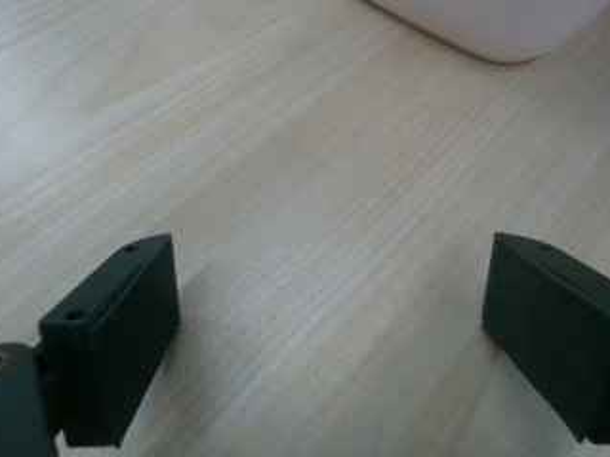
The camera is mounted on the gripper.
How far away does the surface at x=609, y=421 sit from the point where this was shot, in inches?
2.6 in
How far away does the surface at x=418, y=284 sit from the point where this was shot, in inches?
4.4 in
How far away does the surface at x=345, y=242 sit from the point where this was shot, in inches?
4.6 in
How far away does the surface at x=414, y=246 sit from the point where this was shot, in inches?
4.6 in
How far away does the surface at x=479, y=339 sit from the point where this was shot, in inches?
4.1 in
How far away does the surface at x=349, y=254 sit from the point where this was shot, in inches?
4.6 in
